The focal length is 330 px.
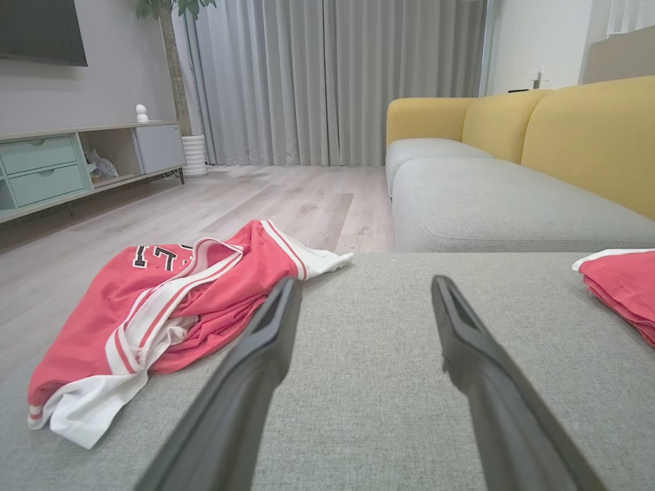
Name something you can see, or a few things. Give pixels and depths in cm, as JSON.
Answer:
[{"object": "low cabinet", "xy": [37, 178], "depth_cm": 174.1}]

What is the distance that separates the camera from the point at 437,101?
8.771ft

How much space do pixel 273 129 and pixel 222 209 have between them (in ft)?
6.108

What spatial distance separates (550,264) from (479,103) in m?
2.274

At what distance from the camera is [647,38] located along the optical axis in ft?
3.669

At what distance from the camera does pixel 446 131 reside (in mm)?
2668

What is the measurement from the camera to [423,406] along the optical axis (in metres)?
0.216

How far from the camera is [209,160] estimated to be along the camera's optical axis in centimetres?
393.3

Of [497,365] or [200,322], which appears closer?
[497,365]

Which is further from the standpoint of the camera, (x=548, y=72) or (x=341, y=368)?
(x=548, y=72)

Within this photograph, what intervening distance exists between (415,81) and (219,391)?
383.8cm

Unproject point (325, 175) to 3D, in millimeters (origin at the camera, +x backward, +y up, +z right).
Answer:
(-3142, 646, -13)

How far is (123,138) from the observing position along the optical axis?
7.893 feet

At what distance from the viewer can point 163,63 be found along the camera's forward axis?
3190mm

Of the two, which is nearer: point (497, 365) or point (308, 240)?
point (497, 365)

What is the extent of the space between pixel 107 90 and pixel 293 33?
1.782 metres

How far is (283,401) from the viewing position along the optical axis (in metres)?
0.234

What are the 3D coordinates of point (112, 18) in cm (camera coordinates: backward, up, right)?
(-260.6, 167.5, -157.3)
